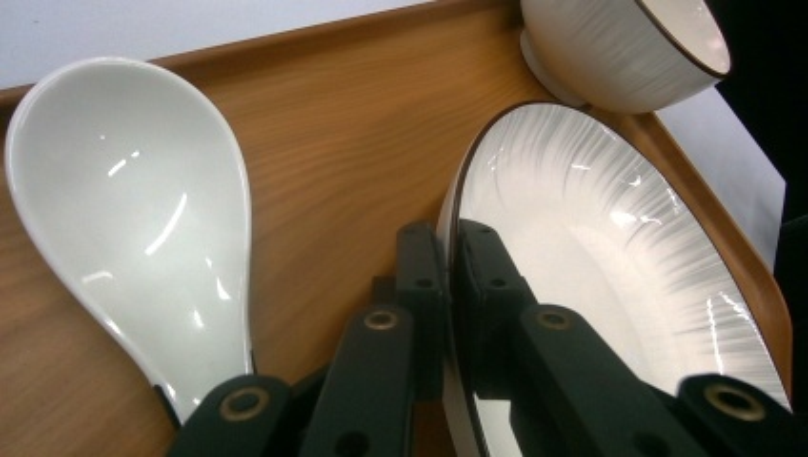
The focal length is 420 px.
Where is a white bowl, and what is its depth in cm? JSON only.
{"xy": [618, 48], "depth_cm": 17.4}
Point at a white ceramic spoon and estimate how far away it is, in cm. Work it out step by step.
Pixel: (134, 208)
Edges: (49, 76), (251, 344)
Size in the image = √((251 − 49)² + (344 − 76)²) = 336 px
Actual size ≈ 6.8 cm
Distance = focal length × actual size / size in the image = 420 × 6.8 / 336 = 8.5 cm
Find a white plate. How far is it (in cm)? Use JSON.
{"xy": [589, 237], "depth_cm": 18.7}
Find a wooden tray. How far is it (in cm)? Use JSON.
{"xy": [334, 122], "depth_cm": 14.2}
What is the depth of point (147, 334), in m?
0.084
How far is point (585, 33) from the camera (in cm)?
17.7
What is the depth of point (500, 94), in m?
0.205
